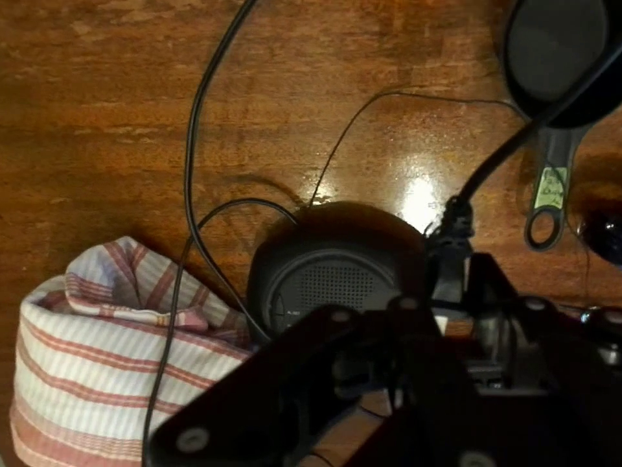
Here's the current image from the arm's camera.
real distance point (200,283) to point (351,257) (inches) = 5
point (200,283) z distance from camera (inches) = 15
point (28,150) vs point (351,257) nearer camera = point (351,257)
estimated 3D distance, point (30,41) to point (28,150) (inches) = 3
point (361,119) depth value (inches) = 13
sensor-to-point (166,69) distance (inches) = 13
